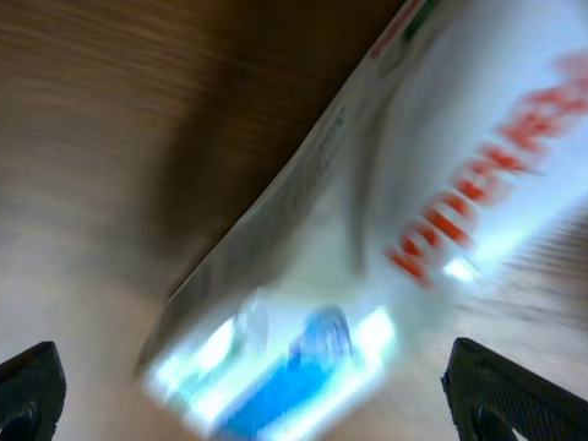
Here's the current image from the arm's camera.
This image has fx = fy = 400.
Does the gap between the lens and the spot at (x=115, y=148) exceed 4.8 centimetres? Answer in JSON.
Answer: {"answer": true}
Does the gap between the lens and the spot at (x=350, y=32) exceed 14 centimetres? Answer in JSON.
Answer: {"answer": false}
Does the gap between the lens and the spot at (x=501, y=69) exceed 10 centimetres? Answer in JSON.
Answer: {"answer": false}
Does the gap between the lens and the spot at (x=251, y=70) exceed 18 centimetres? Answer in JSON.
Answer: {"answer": false}
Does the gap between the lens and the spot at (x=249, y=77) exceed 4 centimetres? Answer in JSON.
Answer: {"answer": true}
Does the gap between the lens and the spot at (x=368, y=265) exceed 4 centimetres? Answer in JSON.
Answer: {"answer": true}
